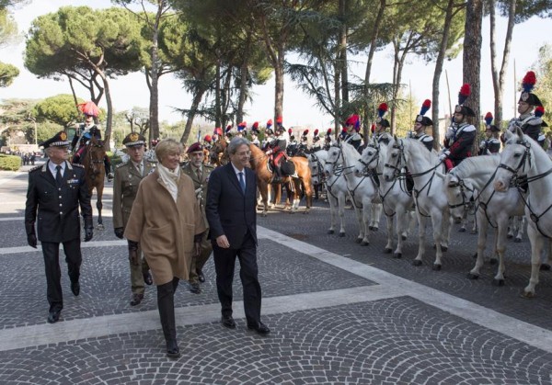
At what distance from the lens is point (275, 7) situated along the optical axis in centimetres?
1800

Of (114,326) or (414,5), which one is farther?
(414,5)

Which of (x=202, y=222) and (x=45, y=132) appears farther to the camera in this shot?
(x=45, y=132)

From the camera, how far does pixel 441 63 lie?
741 inches

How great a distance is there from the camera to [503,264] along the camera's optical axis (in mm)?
6184

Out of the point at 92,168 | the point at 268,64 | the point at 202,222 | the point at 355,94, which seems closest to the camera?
the point at 202,222

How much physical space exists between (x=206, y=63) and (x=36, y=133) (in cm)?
5443

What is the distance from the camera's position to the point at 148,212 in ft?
12.6

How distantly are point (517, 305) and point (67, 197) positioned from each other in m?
5.36

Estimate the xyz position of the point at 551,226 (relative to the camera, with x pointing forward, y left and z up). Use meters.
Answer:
(5.14, -3.21, -0.40)

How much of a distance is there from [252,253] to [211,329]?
90 centimetres

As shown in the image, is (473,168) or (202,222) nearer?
(202,222)

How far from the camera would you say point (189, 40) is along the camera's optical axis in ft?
84.2

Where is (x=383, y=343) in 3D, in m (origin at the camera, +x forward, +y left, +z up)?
(4.13, -1.00, -1.41)

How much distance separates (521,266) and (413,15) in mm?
18886

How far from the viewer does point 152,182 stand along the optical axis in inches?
152

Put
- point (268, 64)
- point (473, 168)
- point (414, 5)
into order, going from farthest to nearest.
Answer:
point (268, 64) → point (414, 5) → point (473, 168)

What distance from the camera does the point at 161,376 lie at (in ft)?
11.3

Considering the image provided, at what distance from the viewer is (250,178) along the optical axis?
4.35 m

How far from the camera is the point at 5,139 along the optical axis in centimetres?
7706

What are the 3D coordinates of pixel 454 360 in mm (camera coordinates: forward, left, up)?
(3779, -1533, -1442)

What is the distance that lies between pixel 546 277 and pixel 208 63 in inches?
1046

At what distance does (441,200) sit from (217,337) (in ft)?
14.8
